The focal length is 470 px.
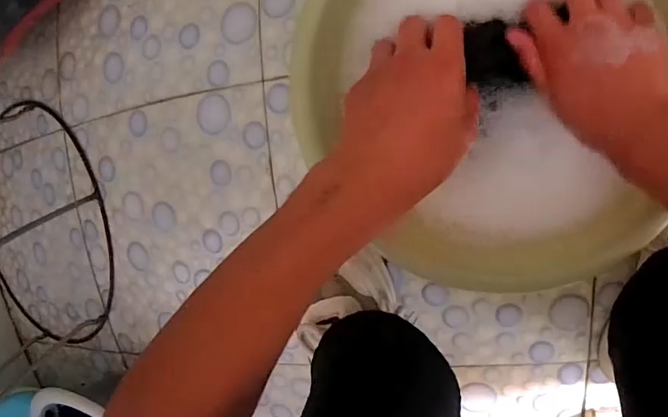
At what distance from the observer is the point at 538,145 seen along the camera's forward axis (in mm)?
324

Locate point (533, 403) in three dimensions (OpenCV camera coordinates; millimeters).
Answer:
(203, 211, 432)

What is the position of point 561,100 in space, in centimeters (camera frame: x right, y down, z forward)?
(14.6, -7.4, 27.4)

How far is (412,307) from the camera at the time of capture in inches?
17.32

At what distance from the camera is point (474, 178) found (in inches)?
13.54

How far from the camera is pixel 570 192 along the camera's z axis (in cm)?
30.6

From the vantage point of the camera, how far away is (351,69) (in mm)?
335

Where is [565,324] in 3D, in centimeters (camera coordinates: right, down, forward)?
(22.0, 11.4, 40.0)

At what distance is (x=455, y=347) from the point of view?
1.451 feet

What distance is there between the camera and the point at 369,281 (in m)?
0.41

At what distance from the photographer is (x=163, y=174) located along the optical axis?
0.49 meters

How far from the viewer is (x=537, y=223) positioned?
316 millimetres

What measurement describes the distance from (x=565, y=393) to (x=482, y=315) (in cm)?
13.4
